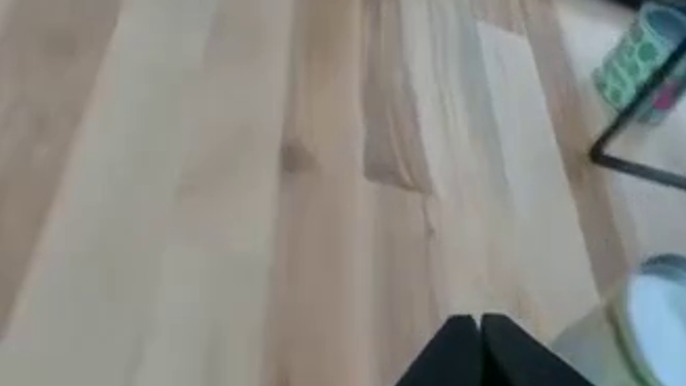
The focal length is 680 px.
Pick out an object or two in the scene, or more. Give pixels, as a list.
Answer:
- green can (649,59)

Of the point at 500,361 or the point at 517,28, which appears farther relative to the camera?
the point at 517,28

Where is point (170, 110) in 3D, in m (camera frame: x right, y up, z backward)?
(-0.079, 0.038, -0.330)

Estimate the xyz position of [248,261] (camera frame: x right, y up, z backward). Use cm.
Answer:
(-3.9, -2.9, -28.7)

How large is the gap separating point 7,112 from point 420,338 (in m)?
0.197

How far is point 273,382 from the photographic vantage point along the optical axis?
0.255 metres

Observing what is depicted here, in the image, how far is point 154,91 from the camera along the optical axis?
1.096 ft

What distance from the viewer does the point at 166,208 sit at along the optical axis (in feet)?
0.957

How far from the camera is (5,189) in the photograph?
27.3 centimetres

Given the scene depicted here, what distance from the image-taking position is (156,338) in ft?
0.825

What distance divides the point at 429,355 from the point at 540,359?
0.014 m

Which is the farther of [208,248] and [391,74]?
[391,74]

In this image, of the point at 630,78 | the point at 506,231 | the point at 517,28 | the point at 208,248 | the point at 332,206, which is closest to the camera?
the point at 208,248

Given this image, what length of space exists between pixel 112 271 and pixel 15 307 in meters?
0.035

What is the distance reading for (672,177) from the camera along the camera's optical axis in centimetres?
43.8

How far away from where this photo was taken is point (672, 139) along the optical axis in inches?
18.65

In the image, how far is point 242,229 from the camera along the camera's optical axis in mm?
297

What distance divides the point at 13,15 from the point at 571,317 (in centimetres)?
30.2
